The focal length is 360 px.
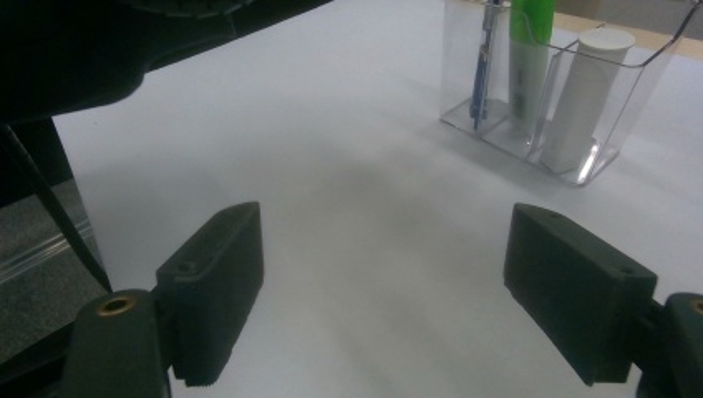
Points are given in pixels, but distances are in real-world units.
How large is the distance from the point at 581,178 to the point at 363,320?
6.64 inches

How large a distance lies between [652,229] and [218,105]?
0.372 metres

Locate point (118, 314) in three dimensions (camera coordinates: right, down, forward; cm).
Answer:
(-3.9, 1.9, 6.0)

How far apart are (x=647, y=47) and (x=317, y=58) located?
0.308m

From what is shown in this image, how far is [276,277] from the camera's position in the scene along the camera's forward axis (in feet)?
0.718

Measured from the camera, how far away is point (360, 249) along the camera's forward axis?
0.744 ft

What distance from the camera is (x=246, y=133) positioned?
1.081 feet

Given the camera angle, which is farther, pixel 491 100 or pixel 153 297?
pixel 491 100

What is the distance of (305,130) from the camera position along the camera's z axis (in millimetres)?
323

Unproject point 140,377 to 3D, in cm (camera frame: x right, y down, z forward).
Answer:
(-2.8, 2.4, 4.8)

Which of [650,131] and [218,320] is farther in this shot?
[650,131]

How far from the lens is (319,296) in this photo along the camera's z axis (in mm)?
207

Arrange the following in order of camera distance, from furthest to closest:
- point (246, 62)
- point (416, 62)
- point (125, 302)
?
1. point (246, 62)
2. point (416, 62)
3. point (125, 302)

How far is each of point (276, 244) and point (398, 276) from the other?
0.083 m

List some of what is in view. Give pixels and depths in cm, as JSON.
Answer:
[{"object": "blue pen", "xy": [481, 57], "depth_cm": 24.4}, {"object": "white cylinder", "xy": [584, 92], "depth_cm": 20.1}, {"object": "organizer", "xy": [572, 125], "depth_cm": 21.8}]

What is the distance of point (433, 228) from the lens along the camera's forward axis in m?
0.232

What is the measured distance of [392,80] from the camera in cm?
36.9

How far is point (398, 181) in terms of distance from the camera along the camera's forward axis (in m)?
0.265
